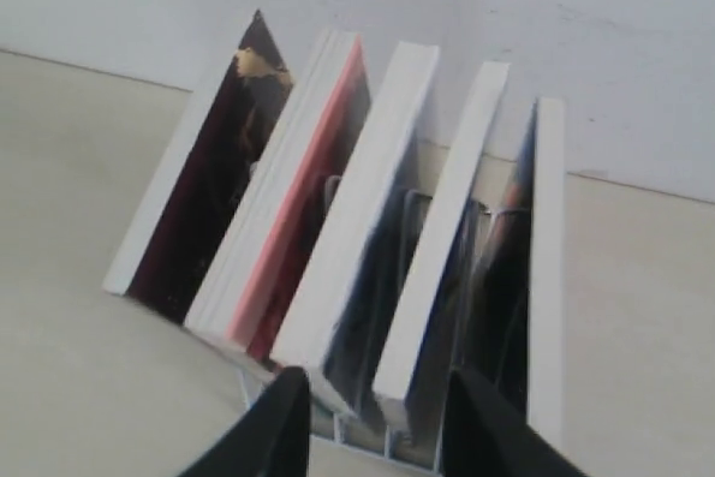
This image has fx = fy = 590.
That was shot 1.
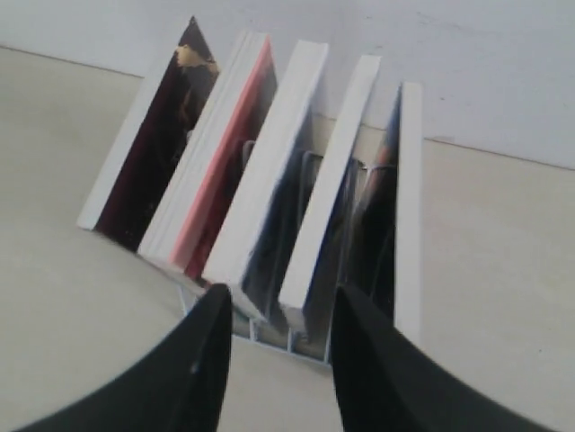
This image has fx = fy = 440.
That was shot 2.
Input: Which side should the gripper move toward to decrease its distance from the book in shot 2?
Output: left
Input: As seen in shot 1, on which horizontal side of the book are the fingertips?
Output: right
